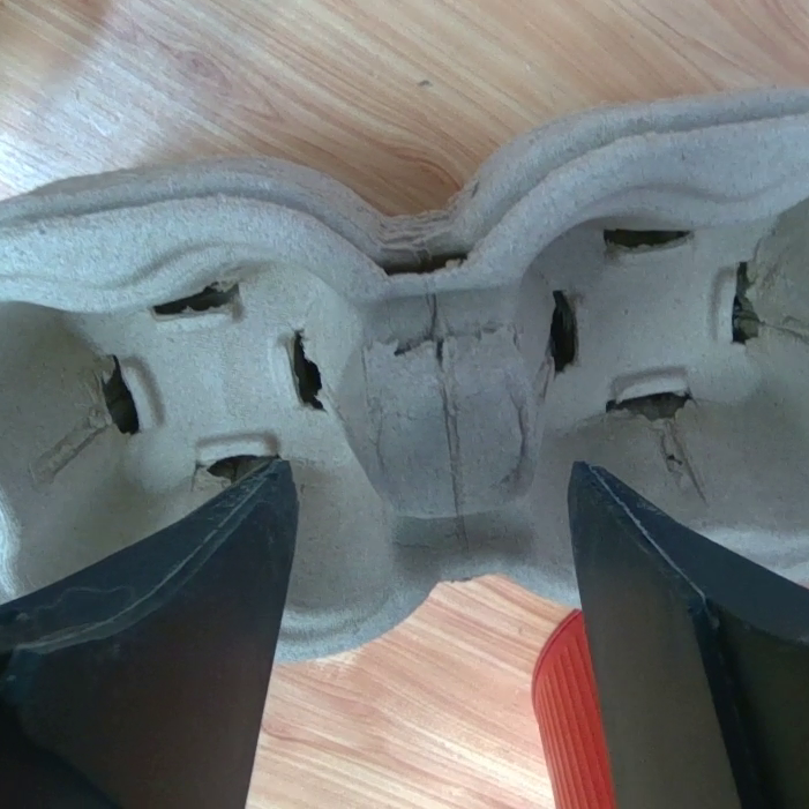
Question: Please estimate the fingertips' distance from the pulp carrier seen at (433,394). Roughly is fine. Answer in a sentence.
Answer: Measured from the fingertips, the pulp carrier seen at (433,394) is 1 inch away.

